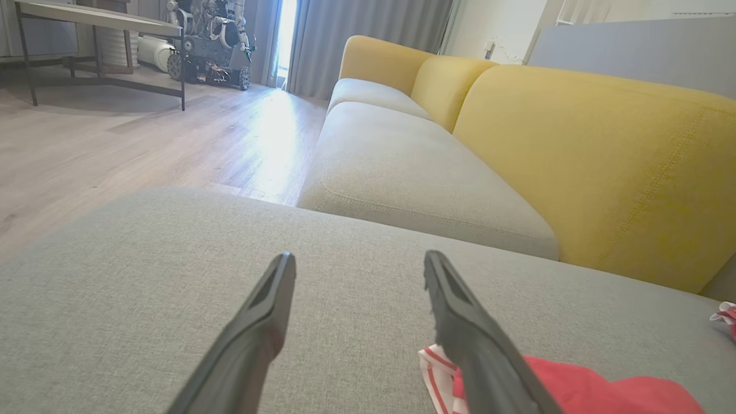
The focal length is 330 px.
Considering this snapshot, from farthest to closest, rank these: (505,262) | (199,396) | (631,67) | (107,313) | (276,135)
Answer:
1. (276,135)
2. (631,67)
3. (505,262)
4. (107,313)
5. (199,396)

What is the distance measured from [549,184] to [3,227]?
1.409m

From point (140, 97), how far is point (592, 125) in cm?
240.3

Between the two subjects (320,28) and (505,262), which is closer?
(505,262)

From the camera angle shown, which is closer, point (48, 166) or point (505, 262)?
point (505, 262)

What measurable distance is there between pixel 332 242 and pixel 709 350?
455 millimetres

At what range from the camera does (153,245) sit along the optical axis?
0.309 metres

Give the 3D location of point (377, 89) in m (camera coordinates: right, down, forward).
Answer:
(0.059, -0.772, 2.232)

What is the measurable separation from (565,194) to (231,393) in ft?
2.884

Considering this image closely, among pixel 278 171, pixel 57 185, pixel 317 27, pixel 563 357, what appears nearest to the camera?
pixel 563 357

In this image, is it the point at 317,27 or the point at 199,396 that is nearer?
the point at 199,396

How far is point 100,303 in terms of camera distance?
23.3cm

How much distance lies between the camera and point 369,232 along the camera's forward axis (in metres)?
0.438

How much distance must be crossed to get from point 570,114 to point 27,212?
1.478 m

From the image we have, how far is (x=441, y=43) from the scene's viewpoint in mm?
3483

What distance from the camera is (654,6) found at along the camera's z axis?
135.3 cm

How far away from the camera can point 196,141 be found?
1615mm

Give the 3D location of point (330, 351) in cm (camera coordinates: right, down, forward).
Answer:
(-2.8, 10.9, 23.7)

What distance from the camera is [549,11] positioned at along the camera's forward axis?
1672 millimetres

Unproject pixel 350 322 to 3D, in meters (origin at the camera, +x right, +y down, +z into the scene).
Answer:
(-0.014, 0.097, 0.267)

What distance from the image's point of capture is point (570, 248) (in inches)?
28.60

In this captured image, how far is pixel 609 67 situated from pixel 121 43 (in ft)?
10.339

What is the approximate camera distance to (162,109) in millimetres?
1952
